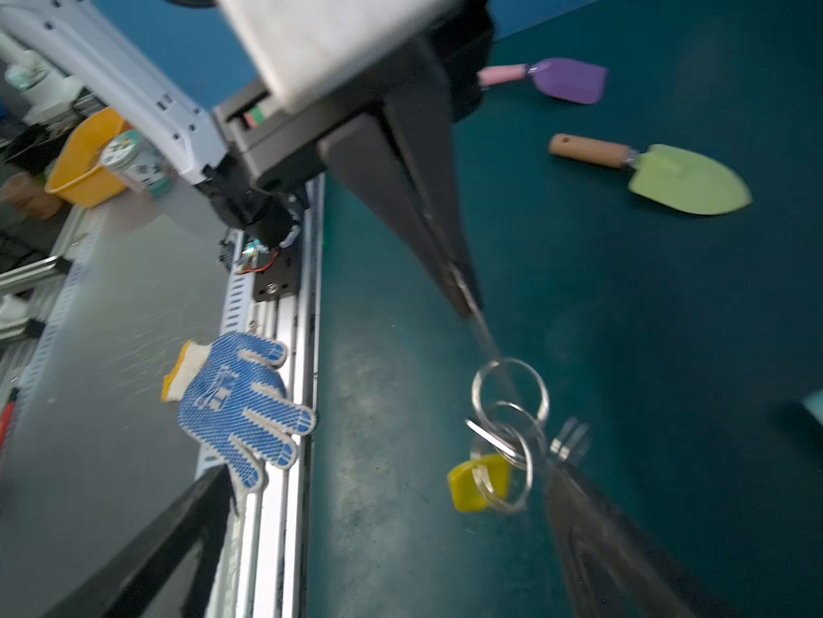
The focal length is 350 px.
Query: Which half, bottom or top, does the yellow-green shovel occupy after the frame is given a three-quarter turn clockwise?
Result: top
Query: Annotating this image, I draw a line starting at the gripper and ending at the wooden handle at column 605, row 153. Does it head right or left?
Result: right
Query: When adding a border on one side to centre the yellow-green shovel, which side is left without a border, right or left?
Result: left
